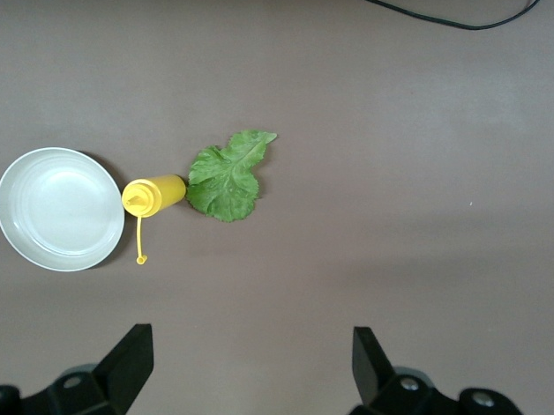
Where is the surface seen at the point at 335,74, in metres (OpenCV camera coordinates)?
(0.091, -0.206, 0.529)

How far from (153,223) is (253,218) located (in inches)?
6.53

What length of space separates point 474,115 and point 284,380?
0.551 meters

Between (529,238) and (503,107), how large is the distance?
0.226m

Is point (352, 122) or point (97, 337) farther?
point (97, 337)

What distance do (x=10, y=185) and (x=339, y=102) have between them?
1.745 ft

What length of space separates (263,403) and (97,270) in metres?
0.376

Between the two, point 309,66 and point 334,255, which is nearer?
point 309,66

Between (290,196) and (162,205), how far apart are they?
0.205 metres

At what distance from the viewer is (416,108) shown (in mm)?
537

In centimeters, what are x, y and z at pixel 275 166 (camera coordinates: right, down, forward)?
(-0.2, -6.5, 54.9)

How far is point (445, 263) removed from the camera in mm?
576

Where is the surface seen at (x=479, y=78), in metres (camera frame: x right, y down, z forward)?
(0.318, -0.202, 0.531)

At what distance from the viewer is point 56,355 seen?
0.595m

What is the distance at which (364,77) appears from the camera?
0.530m

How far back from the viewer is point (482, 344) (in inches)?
23.63

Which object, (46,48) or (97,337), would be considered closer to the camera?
(46,48)

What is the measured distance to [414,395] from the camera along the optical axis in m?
0.098

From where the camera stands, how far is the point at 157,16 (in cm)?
51.3

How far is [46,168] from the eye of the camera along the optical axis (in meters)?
0.538

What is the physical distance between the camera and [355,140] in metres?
0.544
